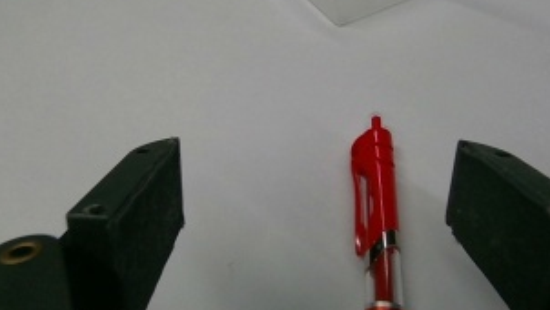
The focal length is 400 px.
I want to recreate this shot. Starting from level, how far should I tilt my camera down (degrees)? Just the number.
52

